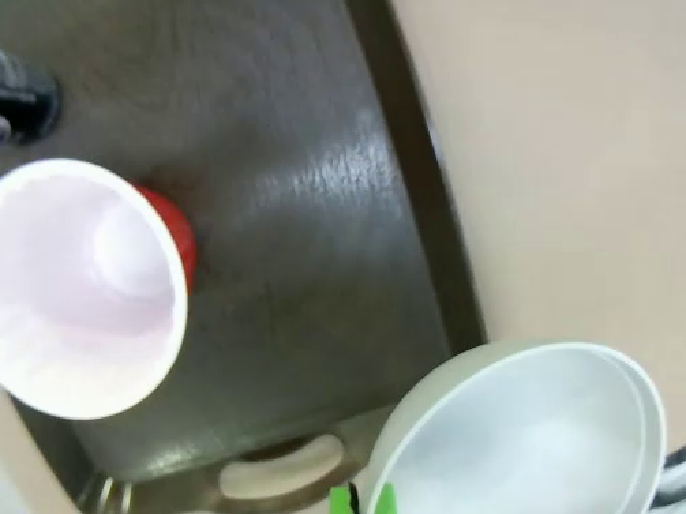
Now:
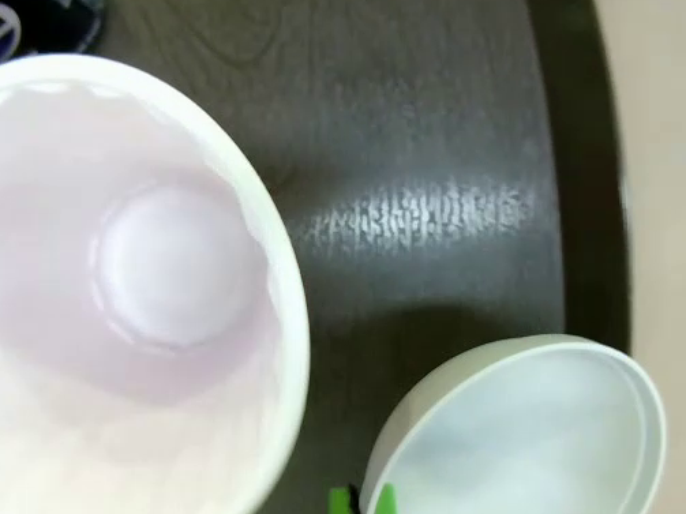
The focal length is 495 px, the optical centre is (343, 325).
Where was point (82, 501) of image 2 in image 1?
[98, 384]
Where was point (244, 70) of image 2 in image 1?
[158, 111]
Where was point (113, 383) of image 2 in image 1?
[112, 328]
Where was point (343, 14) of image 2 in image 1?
[214, 56]
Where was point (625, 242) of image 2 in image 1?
[439, 168]
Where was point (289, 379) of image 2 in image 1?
[174, 285]
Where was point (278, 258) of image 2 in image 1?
[158, 233]
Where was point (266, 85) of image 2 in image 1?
[174, 118]
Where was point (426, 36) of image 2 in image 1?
[274, 56]
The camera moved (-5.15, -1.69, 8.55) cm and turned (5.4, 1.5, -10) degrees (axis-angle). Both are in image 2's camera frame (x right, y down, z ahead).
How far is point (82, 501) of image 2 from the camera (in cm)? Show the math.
Match in image 1: (98, 384)
Lens distortion: too large to triangulate
Depth by eye ≈ 9.7 cm
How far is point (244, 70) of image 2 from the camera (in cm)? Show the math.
Match in image 1: (158, 111)
Lens distortion: too large to triangulate
Depth by eye ≈ 16.3 cm
